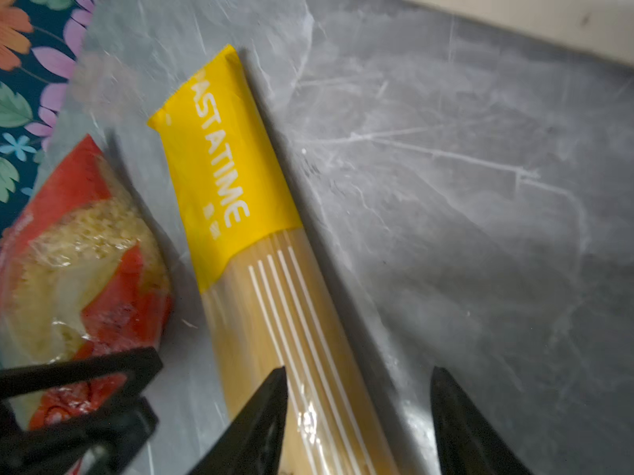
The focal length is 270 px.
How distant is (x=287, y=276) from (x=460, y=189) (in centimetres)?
9.5

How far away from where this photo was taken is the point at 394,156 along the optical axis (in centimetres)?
14.2

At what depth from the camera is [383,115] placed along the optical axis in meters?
0.148

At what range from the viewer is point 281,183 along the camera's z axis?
0.165 meters

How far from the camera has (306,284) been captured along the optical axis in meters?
0.139

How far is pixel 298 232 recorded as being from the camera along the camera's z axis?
0.152 metres

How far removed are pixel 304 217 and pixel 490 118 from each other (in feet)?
0.372

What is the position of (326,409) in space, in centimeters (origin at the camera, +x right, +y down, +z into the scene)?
(0.5, 7.0, 11.8)

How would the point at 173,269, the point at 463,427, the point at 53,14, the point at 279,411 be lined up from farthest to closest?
the point at 53,14, the point at 173,269, the point at 279,411, the point at 463,427

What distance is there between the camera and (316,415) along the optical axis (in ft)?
0.389

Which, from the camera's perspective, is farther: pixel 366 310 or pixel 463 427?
pixel 366 310

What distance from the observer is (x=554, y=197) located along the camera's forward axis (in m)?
0.100

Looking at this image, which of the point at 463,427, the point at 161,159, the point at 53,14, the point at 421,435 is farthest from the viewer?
the point at 53,14

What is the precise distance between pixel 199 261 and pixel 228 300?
38 mm

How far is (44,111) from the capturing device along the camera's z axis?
0.452 meters

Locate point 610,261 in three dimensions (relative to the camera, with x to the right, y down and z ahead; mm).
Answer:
(115, 9, 89)

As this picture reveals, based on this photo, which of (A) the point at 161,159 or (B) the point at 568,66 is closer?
(B) the point at 568,66

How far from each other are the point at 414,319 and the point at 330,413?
0.054m

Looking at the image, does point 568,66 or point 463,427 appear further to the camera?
point 568,66

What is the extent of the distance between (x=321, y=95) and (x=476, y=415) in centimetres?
17.4

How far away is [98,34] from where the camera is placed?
0.368 metres

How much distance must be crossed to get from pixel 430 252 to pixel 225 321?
11.7 cm

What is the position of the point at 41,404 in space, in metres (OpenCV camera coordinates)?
(-0.185, 0.106, 0.218)
